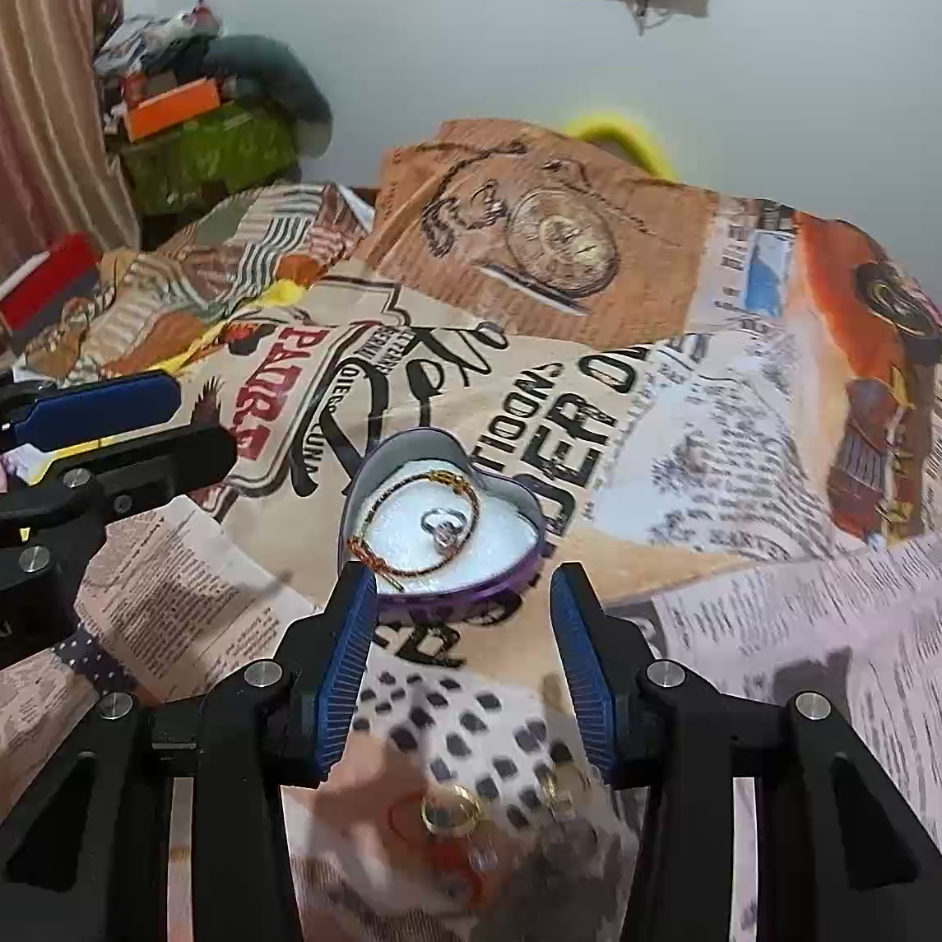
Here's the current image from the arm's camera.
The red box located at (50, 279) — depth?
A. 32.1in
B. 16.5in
A
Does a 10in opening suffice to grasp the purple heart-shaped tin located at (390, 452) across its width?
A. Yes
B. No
A
